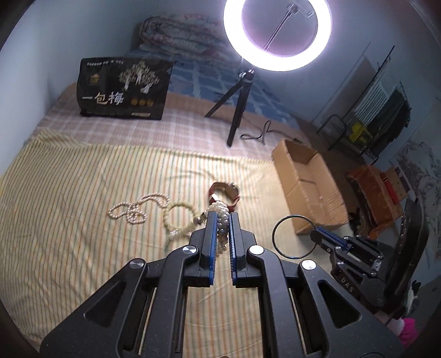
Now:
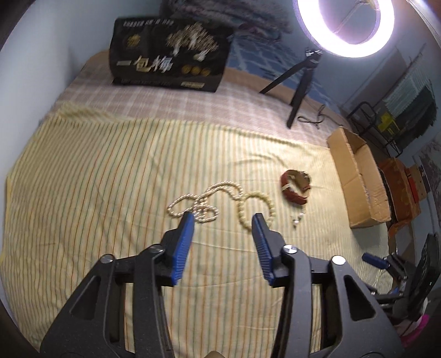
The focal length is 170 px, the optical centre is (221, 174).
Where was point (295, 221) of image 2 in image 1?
hidden
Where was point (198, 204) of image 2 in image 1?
[131, 209]
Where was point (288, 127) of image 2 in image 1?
[229, 145]
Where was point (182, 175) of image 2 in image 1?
[122, 187]
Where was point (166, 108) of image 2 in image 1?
[118, 135]
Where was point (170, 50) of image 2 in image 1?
[122, 85]
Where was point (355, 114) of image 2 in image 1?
[326, 127]
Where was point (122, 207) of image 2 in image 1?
[78, 209]
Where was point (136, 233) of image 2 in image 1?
[86, 229]
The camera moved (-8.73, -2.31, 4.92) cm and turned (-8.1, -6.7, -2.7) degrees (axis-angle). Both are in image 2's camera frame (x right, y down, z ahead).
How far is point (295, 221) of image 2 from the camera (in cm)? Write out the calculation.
In image 1: hidden, so can't triangulate
Estimated depth ≈ 24.4 cm
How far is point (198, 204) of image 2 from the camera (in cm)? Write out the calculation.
In image 1: (131, 209)
Lens distortion: too large to triangulate
Estimated depth ≈ 21.4 cm
